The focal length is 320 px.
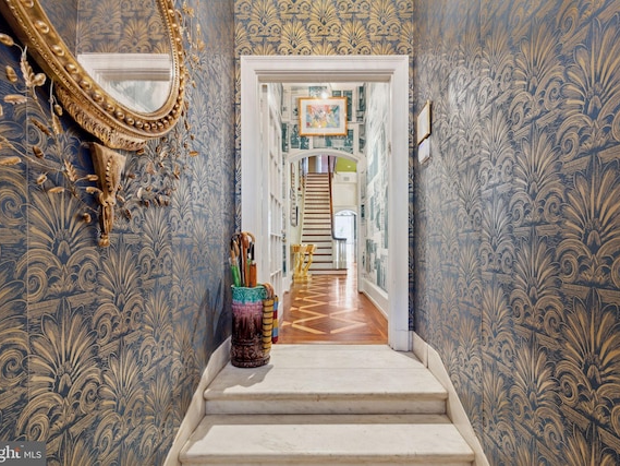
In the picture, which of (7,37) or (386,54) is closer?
(7,37)

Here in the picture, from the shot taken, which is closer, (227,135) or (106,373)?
(106,373)

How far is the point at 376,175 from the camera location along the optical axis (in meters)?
3.98

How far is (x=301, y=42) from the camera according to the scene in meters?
2.17

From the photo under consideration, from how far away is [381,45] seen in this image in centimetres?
217

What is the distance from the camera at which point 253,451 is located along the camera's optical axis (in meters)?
1.31

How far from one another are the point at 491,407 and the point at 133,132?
148 cm

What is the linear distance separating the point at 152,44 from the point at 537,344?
1512mm

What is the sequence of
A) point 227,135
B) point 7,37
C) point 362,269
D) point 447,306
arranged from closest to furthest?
point 7,37 → point 447,306 → point 227,135 → point 362,269

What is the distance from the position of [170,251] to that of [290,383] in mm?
923

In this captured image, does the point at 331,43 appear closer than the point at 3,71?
No

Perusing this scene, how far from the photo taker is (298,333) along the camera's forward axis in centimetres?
262

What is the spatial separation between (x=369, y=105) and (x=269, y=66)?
2.77 metres

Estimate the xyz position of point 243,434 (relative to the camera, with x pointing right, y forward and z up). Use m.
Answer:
(-0.29, 1.41, -0.89)

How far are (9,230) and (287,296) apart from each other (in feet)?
13.3

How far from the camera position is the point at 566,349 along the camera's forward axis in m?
0.75

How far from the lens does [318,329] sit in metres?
2.77

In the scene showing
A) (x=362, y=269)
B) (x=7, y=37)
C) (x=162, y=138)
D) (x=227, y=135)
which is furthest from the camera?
(x=362, y=269)

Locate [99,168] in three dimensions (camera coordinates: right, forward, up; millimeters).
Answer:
(-520, 807, 159)

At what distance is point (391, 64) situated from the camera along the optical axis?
84.7 inches

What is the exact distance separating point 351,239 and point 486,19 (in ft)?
36.0

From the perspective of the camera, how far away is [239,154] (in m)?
2.22

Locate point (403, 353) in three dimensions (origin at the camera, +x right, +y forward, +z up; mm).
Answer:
(625, 2101, -797)
